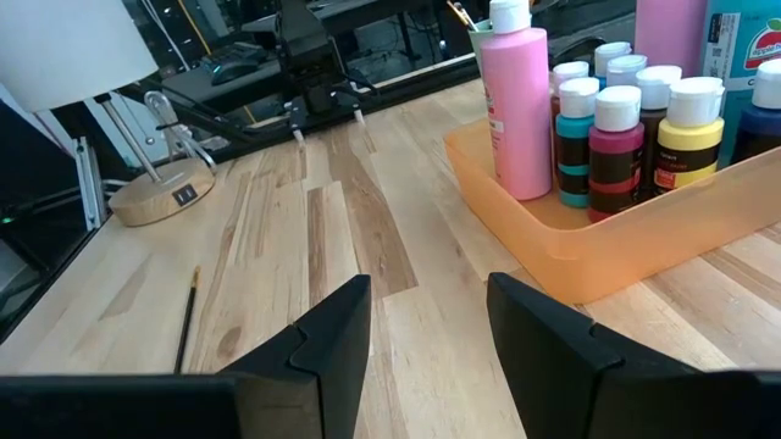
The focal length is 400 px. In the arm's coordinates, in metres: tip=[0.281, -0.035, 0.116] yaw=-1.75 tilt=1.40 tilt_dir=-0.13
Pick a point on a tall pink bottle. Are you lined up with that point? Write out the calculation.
Tall pink bottle: at (516, 104)
Spot straight below the gripper: below the picture
Error right in the picture ≈ 0.076 m
Error up in the picture ≈ 0.226 m
Picture right, in the arm's axes = (cos(yaw), sin(yaw)) = (cos(-1.75), sin(-1.75)) = (-0.178, -0.984)
Picture up, in the arm's axes = (-sin(yaw), cos(yaw)) = (0.984, -0.178)
Move = error right × picture right + error up × picture up = 0.076 × (-0.178, -0.984) + 0.226 × (0.984, -0.178) = (0.209, -0.115) m
Goal = tip + move = (0.281, -0.035) + (0.209, -0.115) = (0.490, -0.150) m
Distance to move = √(0.209² + (-0.115)²) = 0.239 m
Lined up (within 0.02 m)? 0.239 ≥ 0.02, so no
